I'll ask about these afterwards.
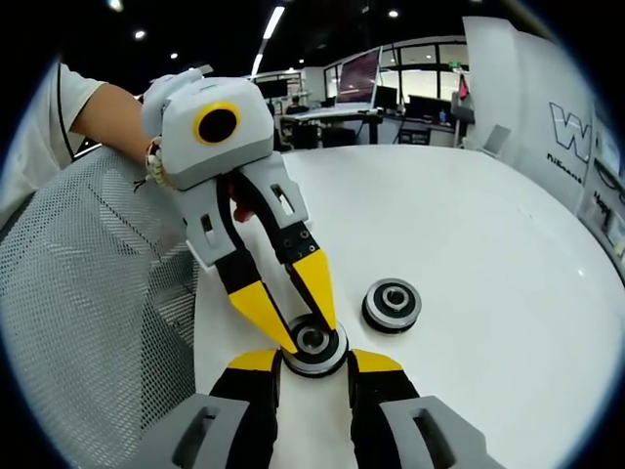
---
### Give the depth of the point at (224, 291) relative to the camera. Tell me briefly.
175 mm, roughly.

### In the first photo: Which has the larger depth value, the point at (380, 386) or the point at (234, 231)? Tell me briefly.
The point at (234, 231) is deeper.

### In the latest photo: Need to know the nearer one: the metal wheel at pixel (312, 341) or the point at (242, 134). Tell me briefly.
Pretty sure it's the point at (242, 134).

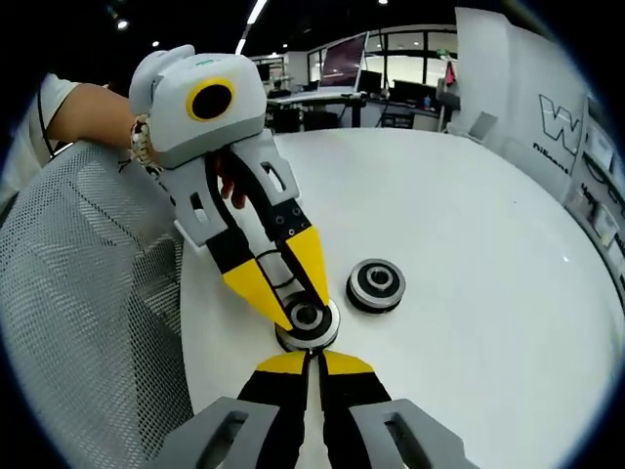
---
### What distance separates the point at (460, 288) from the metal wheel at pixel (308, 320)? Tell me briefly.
142 mm or so.

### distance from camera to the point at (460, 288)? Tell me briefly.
154 mm or so.

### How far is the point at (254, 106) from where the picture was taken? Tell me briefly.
The depth is 101 mm.

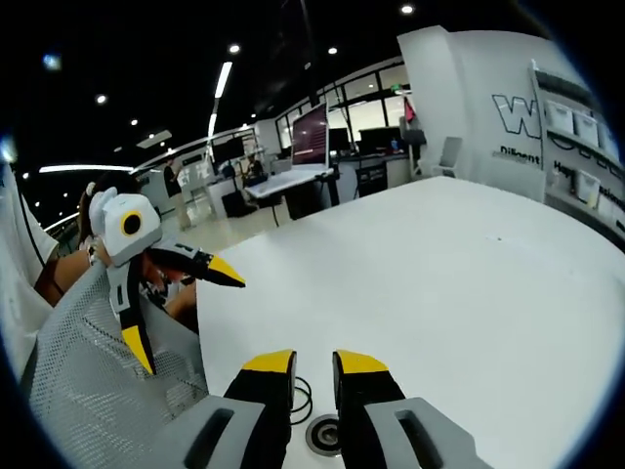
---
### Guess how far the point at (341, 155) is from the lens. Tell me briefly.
2514 mm, roughly.

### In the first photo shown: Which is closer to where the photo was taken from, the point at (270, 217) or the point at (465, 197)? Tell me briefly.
The point at (270, 217) is closer.

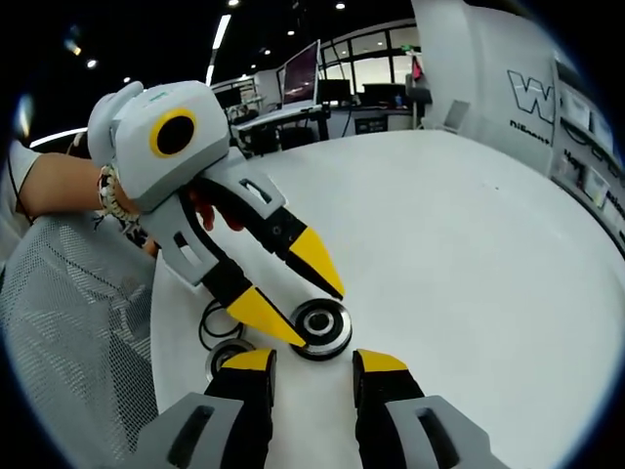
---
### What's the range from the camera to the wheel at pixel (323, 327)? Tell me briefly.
That's 127 mm.

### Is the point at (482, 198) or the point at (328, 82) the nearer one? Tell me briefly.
The point at (482, 198) is nearer the lens.

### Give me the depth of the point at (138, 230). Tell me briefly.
476 mm from the camera.

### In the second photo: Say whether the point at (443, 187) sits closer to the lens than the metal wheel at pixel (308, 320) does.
no

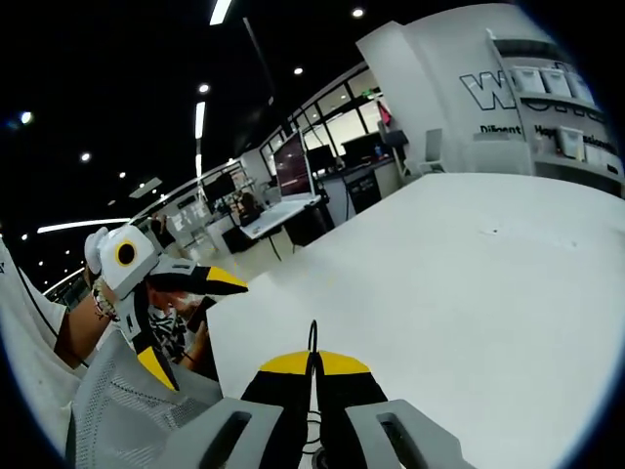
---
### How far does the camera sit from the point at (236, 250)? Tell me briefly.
Depth: 3645 mm.

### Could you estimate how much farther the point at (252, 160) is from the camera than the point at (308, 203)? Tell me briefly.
By about 4348 mm.

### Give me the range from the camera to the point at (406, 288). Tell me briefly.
Maybe 319 mm.

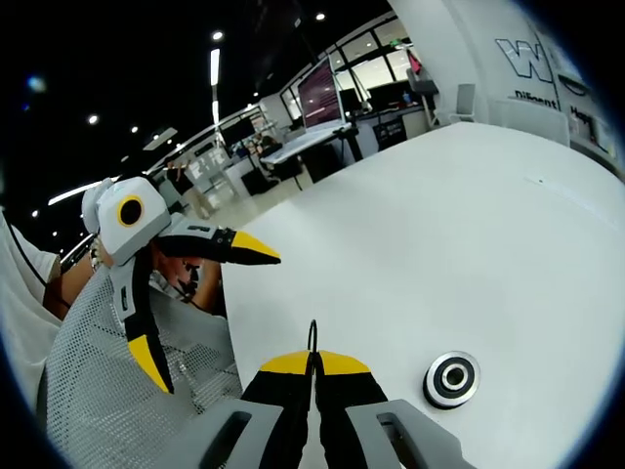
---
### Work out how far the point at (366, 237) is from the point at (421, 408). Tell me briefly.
About 225 mm, straight-line.

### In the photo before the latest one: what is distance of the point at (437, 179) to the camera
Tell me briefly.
Roughly 831 mm.

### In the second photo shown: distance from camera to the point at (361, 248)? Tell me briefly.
Looks like 193 mm.

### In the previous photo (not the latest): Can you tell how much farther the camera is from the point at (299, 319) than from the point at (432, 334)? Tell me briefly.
That's about 132 mm.

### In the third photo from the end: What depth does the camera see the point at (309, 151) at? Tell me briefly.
I'd say 512 mm.

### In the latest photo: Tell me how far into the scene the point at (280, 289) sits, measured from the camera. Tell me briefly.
267 mm, roughly.

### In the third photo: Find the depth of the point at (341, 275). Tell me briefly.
345 mm.

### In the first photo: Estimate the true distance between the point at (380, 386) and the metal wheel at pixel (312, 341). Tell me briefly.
Approximately 59 mm.

